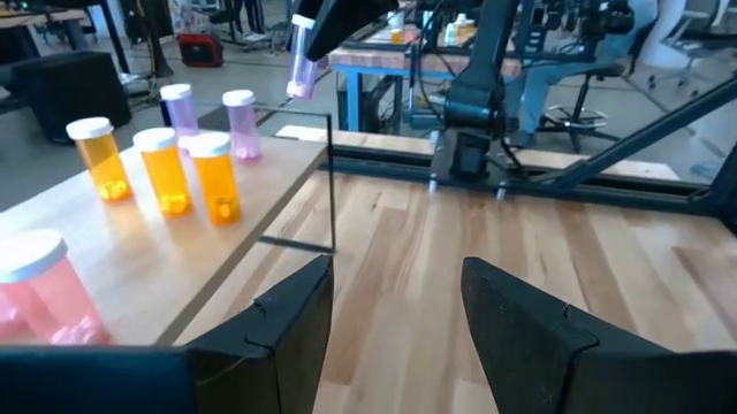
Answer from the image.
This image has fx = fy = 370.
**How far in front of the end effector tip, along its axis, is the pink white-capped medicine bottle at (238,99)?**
about 25.0 centimeters

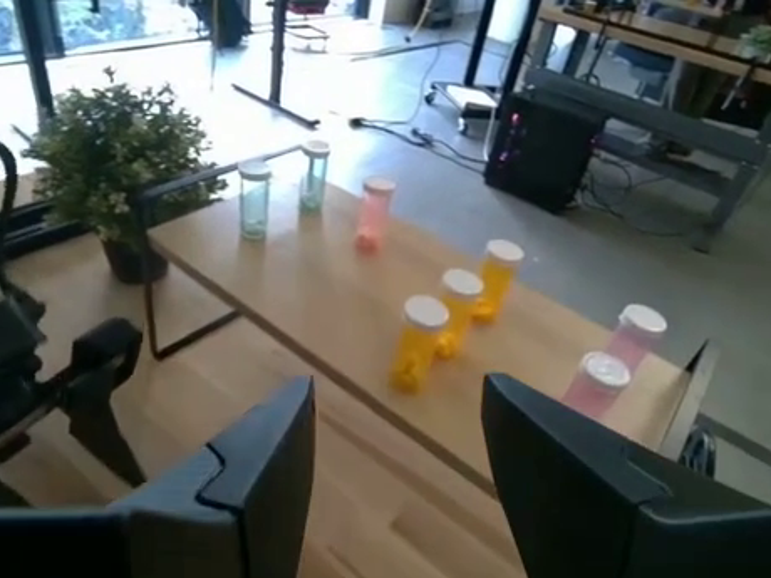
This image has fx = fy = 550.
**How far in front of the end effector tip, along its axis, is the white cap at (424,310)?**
about 20.2 centimeters

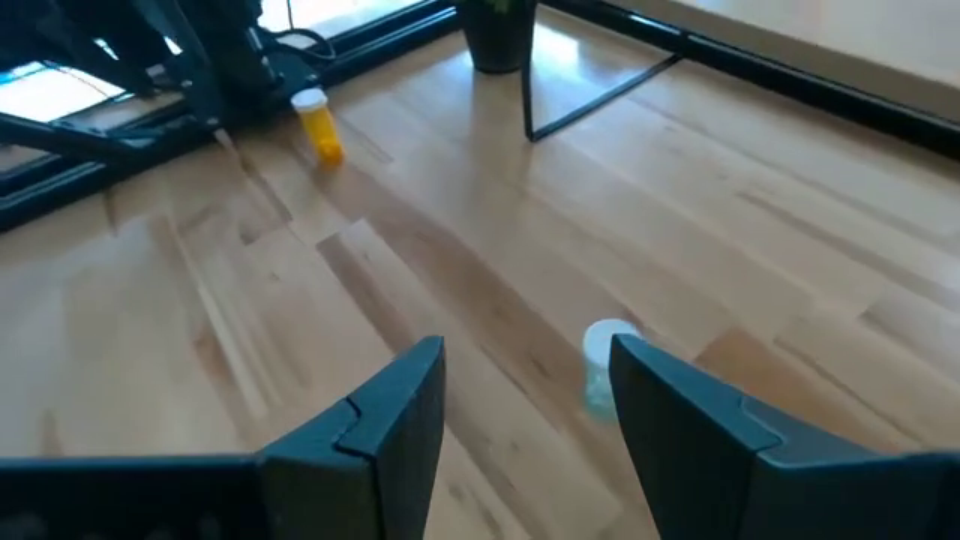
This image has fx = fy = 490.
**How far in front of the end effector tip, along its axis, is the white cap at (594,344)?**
about 10.3 centimeters

